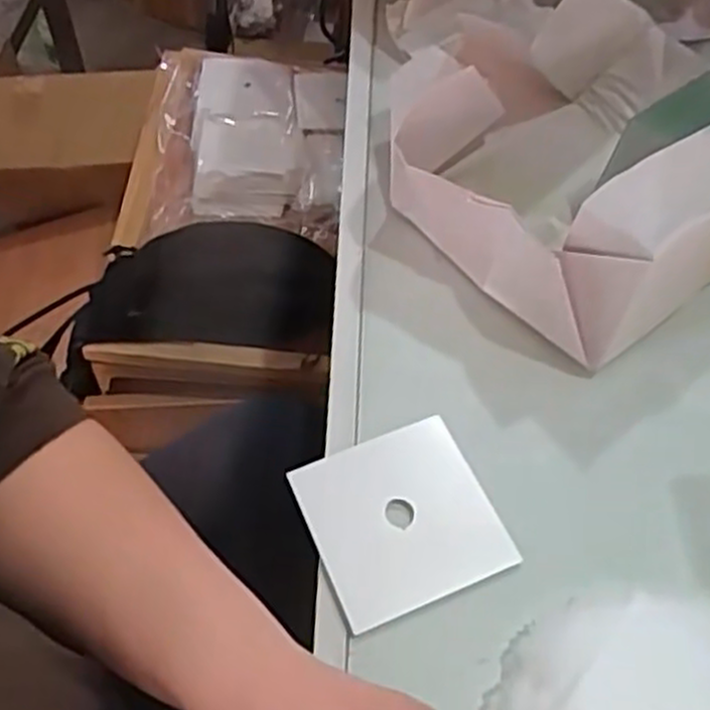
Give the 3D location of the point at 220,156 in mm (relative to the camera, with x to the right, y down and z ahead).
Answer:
(-149, -219, 852)

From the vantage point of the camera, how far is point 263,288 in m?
0.706

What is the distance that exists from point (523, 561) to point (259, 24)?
4.999 ft

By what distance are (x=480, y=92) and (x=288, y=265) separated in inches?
9.39

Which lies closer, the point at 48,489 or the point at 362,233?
the point at 48,489

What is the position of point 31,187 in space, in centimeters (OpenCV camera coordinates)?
(-51.7, -26.8, 123.2)

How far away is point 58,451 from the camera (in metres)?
0.356

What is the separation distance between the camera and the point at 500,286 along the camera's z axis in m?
0.520

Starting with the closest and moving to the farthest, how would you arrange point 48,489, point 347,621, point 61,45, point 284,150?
point 48,489 < point 347,621 < point 284,150 < point 61,45

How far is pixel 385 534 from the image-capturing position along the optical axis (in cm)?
43.9

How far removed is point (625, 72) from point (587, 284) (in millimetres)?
254

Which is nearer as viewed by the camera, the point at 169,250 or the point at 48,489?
the point at 48,489

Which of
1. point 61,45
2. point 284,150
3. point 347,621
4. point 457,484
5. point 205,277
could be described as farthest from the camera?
point 61,45

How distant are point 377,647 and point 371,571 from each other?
3.7 centimetres

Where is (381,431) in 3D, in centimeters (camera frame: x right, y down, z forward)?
(1.5, 4.5, 47.3)

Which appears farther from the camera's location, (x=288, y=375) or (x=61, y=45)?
(x=61, y=45)

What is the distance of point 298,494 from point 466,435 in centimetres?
10.6

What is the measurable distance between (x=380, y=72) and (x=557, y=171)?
7.06 inches

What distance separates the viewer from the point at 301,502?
44.9 centimetres

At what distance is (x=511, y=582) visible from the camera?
1.400 ft

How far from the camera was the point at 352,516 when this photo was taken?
17.47 inches

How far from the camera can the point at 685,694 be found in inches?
14.32

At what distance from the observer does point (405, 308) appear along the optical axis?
532 millimetres
